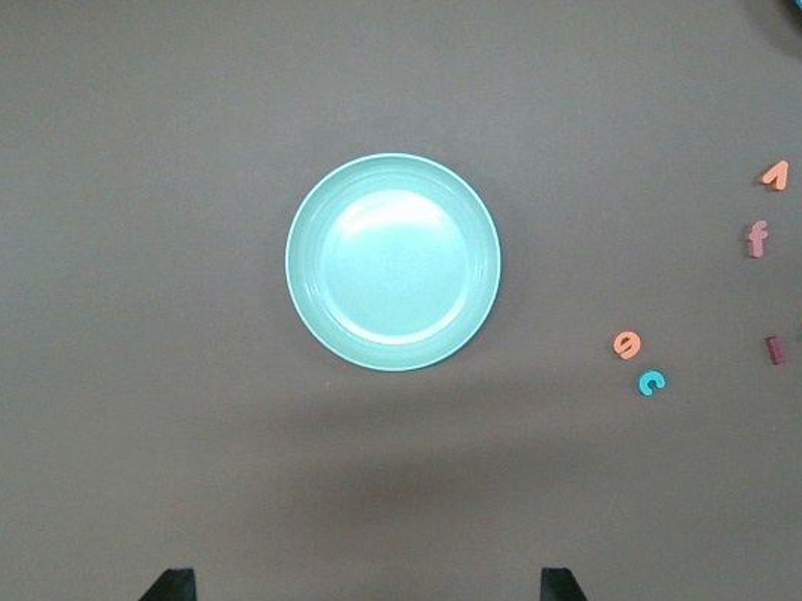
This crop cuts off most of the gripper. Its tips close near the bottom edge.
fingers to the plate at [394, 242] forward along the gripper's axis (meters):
0.40
